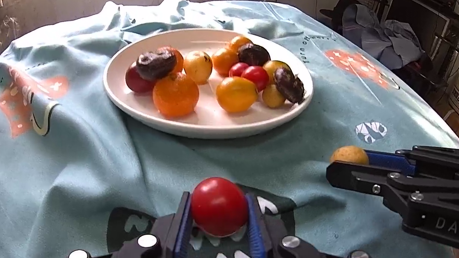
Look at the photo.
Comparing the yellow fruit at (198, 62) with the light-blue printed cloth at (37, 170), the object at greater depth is the yellow fruit.
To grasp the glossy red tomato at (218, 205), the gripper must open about 2.8 cm.
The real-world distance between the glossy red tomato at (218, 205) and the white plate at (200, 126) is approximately 8.7 cm.
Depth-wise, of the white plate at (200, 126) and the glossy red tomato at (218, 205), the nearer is the glossy red tomato.
